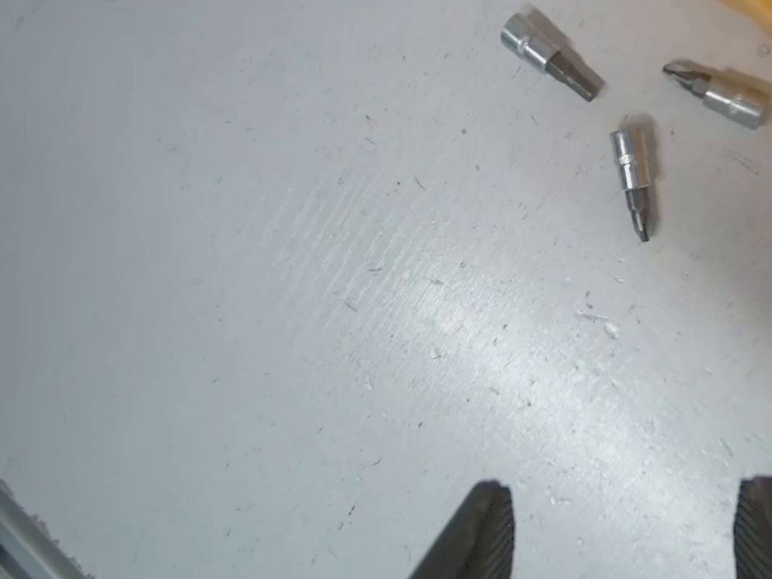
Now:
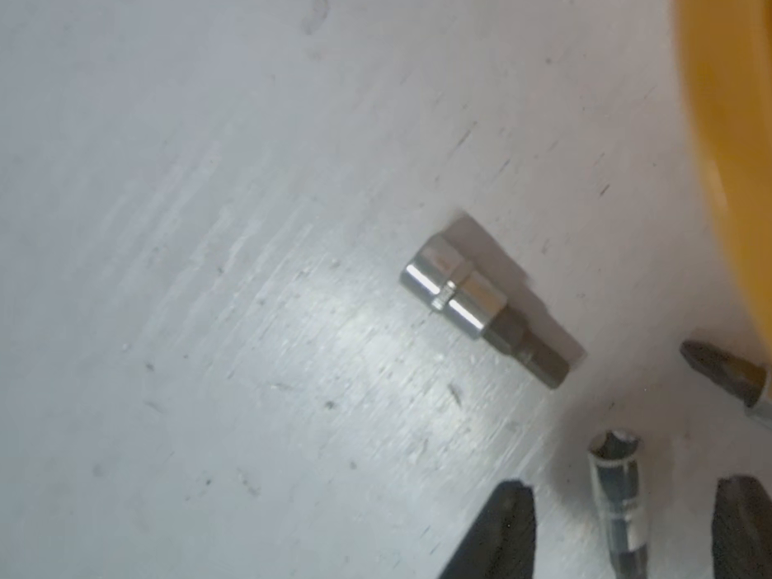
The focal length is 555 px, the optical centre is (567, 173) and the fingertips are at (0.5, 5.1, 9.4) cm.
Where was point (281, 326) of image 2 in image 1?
[437, 86]
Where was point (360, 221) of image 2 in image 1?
[478, 20]
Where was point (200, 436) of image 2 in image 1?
[394, 156]
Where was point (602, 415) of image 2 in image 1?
[619, 122]
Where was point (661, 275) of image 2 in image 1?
[649, 32]
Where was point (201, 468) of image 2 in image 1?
[394, 175]
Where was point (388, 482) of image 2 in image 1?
[497, 176]
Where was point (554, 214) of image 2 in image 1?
[586, 2]
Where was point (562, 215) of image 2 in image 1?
[590, 3]
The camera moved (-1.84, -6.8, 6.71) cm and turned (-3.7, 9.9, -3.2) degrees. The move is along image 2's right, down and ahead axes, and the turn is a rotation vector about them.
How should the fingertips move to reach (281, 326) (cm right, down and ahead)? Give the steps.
Same point in image 1: (437, 86)
Lens distortion: small
Corrected for the turn = (437, 86) rotated by (3.7, -9.9, 3.2) degrees = (335, 32)
Parallax in y = 32 - 326 = -294 px
Pixels from centre = 32 - 173 = -141 px
Depth = (focal length * move down - pixels from centre * move ahead) / parallax = (555 * (-6.8) - (-141) * 6.71) / (-294) = (-3774 - (-946.11)) / (-294) = -2827.89 / (-294) = 9.6 cm
Right of the camera ≈ -5.0 cm
Down from the camera ≈ 2.5 cm
From the fingertips = (right, down, depth) - fingertips = (-5.0, 2.5, 9.6) - (0.5, 5.1, 9.4) = (-5.5, -2.6, 0.2) cm
Would closing now pinch that exact spot? no
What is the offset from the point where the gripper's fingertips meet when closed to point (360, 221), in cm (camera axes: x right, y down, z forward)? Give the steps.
Same point in image 1: (478, 20)
Lens distortion: small, but non-square pixels can throw off triangulation
Estimated depth ≈ 10.1 cm
Right of the camera = (x - centre x) * depth / focal length = (360 - 567) * 10.1 / 555 = -3.8 cm
Down from the camera = (y - centre y) * depth / focal length = (221 - 173) * 10.1 / 555 = 0.9 cm
From the fingertips = (right, down, depth) - fingertips = (-3.8, 0.9, 10.1) - (0.5, 5.1, 9.4) = (-4.3, -4.2, 0.7) cm
Would closing now pinch that exact spot? no
